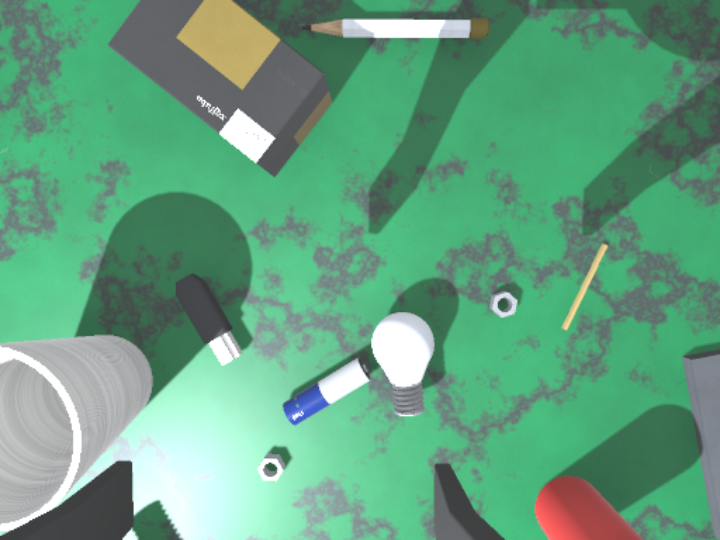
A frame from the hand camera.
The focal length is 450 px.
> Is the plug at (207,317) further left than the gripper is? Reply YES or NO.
YES.
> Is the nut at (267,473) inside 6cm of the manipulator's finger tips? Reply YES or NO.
NO.
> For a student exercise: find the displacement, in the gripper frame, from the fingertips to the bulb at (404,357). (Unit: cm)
right by 4.6, up by 2.3 and forward by 8.6
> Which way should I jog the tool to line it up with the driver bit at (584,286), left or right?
right
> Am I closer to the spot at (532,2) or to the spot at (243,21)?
spot at (243,21)
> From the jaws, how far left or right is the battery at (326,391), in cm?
right by 0.5
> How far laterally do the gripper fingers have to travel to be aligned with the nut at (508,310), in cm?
right by 10.6
